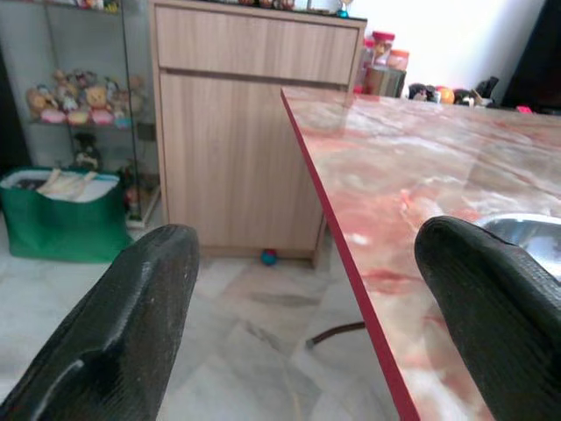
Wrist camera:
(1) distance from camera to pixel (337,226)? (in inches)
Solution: Approximately 13.3 in.
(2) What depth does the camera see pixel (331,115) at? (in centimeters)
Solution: That's 69.2 cm.
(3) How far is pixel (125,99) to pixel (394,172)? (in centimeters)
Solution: Straight line: 121.3 cm.
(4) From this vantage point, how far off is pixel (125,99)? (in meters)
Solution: Around 1.352 m.
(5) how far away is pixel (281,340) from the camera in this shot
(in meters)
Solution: Its depth is about 1.080 m.
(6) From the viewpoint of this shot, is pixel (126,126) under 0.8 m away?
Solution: Nope
